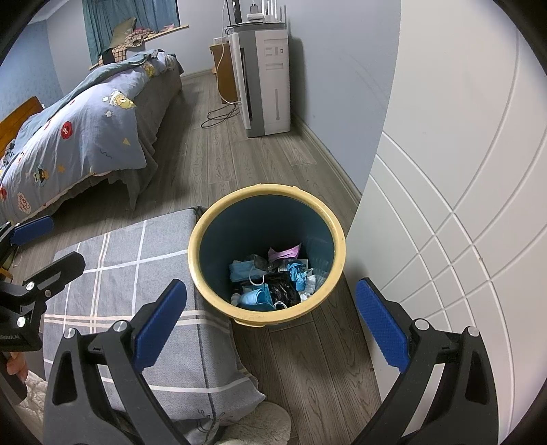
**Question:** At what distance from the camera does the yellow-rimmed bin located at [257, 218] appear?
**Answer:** 448 mm

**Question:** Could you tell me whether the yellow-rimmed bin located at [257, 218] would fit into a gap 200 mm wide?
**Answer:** No

